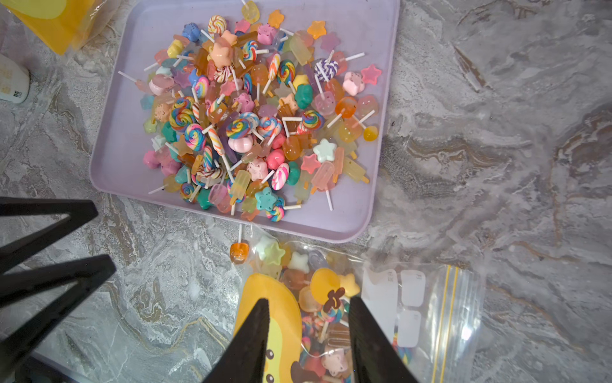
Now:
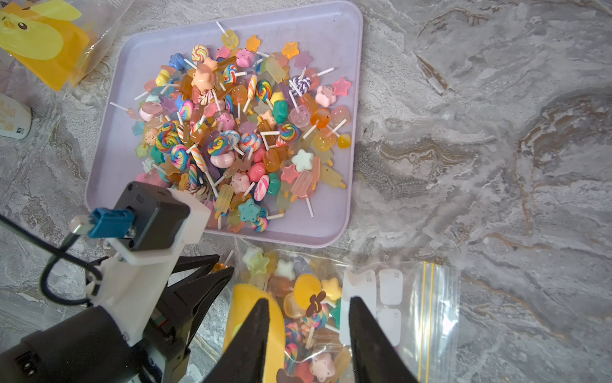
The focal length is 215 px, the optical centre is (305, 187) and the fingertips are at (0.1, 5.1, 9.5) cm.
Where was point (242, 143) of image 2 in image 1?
[261, 127]
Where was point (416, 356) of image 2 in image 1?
[431, 358]
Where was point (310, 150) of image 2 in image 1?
[334, 141]
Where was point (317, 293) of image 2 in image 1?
[336, 289]
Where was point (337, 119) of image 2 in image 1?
[365, 109]
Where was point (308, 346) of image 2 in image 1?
[321, 340]
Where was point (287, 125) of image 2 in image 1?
[309, 112]
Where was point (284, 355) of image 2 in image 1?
[300, 348]
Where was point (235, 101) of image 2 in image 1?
[254, 81]
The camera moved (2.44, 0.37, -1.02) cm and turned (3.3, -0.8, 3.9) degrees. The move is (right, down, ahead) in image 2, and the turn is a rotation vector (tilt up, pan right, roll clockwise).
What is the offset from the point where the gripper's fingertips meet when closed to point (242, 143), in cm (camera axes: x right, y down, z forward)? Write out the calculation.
In image 1: (261, 127)
Lens distortion: small
Without the rotation = (261, 127) rotated by (-3.3, 0.8, -3.9) degrees = (261, 143)
Disparity in x = 261 - 242 = 19 px
Pixels from centre = 261 - 305 = -44 px
Depth = (focal length * move right - pixels from centre * move ahead) / disparity = (215 * 2.44 - (-44) * (-1.02)) / 19 = (524.6 - 44.88) / 19 = 479.72 / 19 = 25.2 cm
Right of the camera: about -7.5 cm
Down from the camera: about -4.9 cm
Offset = (right, down, depth) - fingertips = (-7.5, -4.9, 25.2) - (0.1, 5.1, 9.5) = (-7.6, -10.0, 15.7) cm
Is that point where the fingertips would close? no
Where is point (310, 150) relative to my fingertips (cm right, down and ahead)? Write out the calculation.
In image 1: (334, 141)
Lens distortion: small
Without the rotation = (334, 141) rotated by (-3.3, 0.8, -3.9) degrees = (334, 152)
Disparity in x = 334 - 310 = 24 px
Pixels from centre = 334 - 305 = 29 px
Depth = (focal length * move right - pixels from centre * move ahead) / disparity = (215 * 2.44 - 29 * (-1.02)) / 24 = (524.6 - (-29.58)) / 24 = 554.18 / 24 = 23.1 cm
Right of the camera: about 0.5 cm
Down from the camera: about -3.7 cm
Offset = (right, down, depth) - fingertips = (0.5, -3.7, 23.1) - (0.1, 5.1, 9.5) = (0.4, -8.8, 13.6) cm
Is that point where the fingertips would close? no
